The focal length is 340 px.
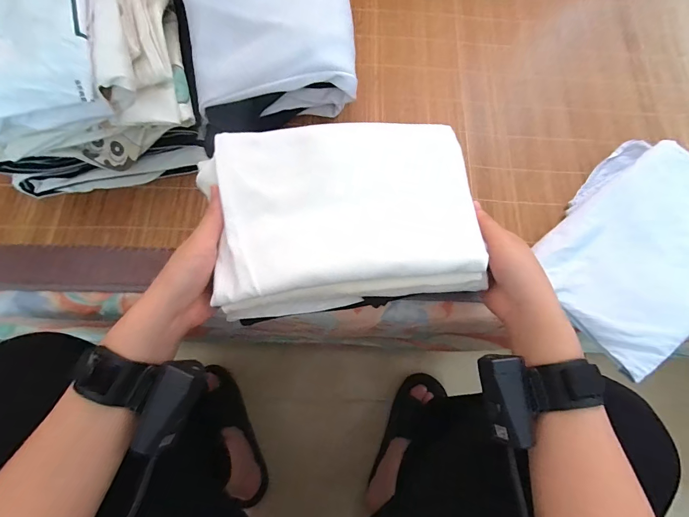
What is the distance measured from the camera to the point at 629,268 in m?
0.39

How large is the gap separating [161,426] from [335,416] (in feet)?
1.65

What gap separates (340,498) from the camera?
2.056ft

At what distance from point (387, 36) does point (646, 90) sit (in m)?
0.40

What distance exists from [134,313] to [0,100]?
220 mm

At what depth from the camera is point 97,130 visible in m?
0.35

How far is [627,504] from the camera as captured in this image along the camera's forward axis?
0.780 feet

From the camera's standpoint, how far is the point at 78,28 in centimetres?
29.2

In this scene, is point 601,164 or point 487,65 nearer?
point 601,164

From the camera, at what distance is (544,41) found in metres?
0.54

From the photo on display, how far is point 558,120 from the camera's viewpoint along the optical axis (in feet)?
1.62

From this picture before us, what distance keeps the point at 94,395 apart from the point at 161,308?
75 mm

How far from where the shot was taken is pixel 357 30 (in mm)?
517

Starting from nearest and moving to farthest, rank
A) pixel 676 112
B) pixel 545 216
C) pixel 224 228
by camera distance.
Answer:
pixel 224 228, pixel 545 216, pixel 676 112

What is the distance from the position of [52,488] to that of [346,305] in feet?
0.86

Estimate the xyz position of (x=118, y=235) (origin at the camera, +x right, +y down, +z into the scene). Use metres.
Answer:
(-0.270, -0.028, 0.409)

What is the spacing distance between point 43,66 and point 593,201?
0.58m

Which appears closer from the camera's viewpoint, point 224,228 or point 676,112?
point 224,228

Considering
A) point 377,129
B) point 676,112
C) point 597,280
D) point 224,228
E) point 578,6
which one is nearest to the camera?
point 224,228

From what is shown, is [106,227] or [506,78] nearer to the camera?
[106,227]

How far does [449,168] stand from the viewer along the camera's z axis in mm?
340

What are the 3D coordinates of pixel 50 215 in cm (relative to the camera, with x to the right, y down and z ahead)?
(-36.0, -5.2, 41.9)

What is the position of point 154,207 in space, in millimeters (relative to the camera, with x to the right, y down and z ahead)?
(-236, -64, 426)
